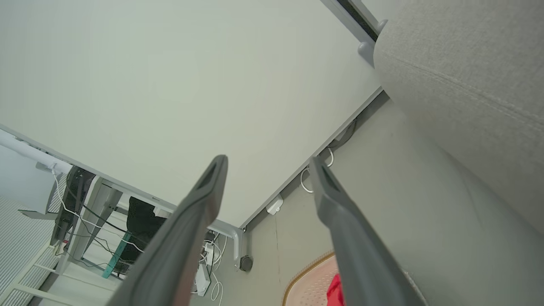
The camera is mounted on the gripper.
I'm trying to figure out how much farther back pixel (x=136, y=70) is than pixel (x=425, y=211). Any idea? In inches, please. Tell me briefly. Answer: That's about 5.9 inches.
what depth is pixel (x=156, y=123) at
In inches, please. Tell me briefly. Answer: Around 29.1 inches.
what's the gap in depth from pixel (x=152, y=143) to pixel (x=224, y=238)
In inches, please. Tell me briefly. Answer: Estimated 22.8 inches.
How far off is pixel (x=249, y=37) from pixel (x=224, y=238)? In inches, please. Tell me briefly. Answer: About 47.1 inches apart.
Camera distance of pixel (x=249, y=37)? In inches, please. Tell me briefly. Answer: It's about 24.3 inches away.
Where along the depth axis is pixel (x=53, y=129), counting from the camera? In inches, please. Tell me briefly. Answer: The depth is 27.9 inches.
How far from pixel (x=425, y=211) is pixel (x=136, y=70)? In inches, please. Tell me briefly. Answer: Just about 35.4 inches.
